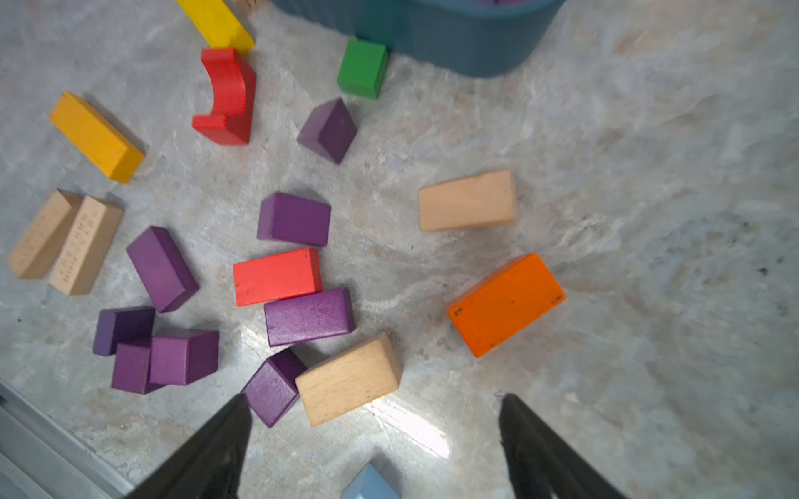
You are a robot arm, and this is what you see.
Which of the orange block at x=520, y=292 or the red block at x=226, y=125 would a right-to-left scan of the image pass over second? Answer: The red block.
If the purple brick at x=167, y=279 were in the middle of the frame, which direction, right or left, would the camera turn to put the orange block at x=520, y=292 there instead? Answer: Right.
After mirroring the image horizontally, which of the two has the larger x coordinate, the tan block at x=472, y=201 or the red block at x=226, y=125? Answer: The red block.
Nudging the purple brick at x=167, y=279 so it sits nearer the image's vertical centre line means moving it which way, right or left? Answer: Right.
